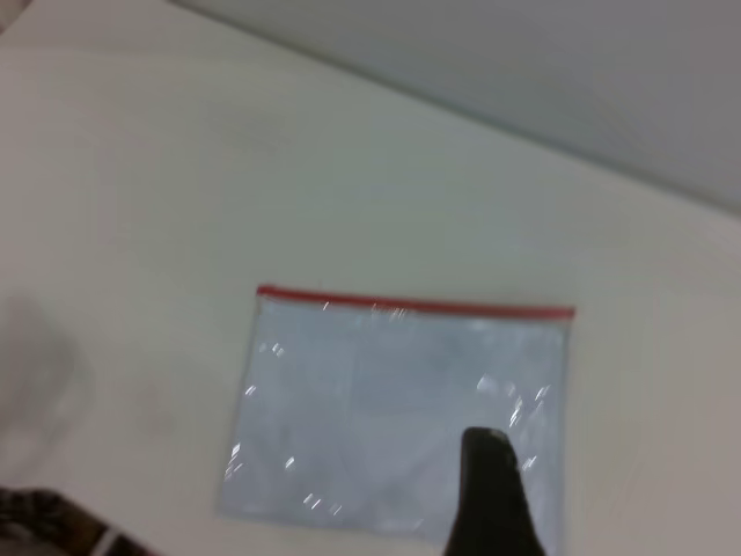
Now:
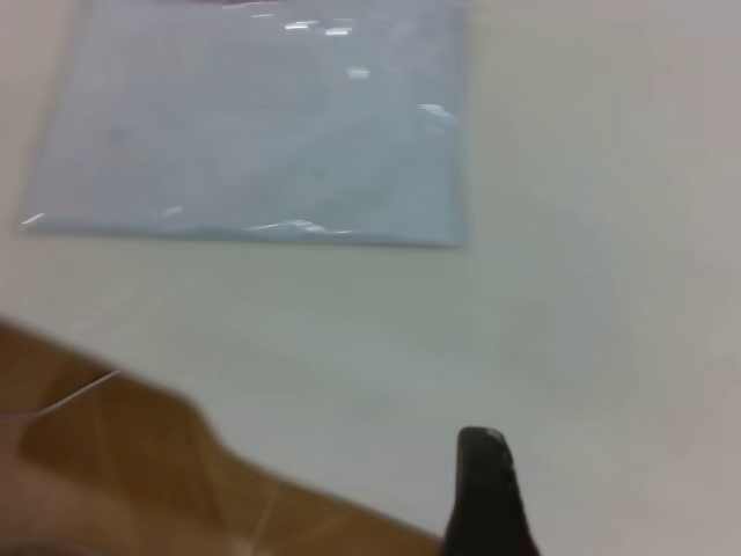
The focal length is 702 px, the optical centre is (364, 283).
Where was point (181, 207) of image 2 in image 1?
[333, 505]
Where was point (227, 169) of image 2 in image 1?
[371, 473]
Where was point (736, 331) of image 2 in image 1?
out of view
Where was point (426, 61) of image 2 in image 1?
[543, 379]
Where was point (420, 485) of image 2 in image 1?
out of view
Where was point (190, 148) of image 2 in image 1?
[343, 450]
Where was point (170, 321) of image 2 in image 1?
out of view
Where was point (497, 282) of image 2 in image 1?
out of view
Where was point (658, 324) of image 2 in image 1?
out of view
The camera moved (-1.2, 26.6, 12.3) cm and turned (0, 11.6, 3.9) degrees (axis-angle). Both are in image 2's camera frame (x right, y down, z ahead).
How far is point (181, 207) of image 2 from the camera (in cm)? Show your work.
In image 1: (333, 505)
Lens distortion: small
Corrected for the turn = (333, 505) rotated by (0, -11.6, -3.9) degrees = (203, 518)
Shift in y = 518 - 207 = 311 px
Pixels from centre = 518 - 283 = 235 px
Depth = (focal length · move down - pixels from centre · move ahead) / shift = (702 · 26.6 - 235 · 12.3) / 311 = (18673.2 - 2890.5) / 311 = 15782.7 / 311 = 50.7 cm
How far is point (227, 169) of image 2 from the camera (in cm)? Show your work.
In image 1: (371, 473)
Lens distortion: small
Corrected for the turn = (371, 473) rotated by (0, -11.6, -3.9) degrees = (241, 480)
Shift in y = 480 - 169 = 311 px
Pixels from centre = 480 - 283 = 197 px
Depth = (focal length · move down - pixels from centre · move ahead) / shift = (702 · 26.6 - 197 · 12.3) / 311 = (18673.2 - 2423.1) / 311 = 16250.1 / 311 = 52.3 cm
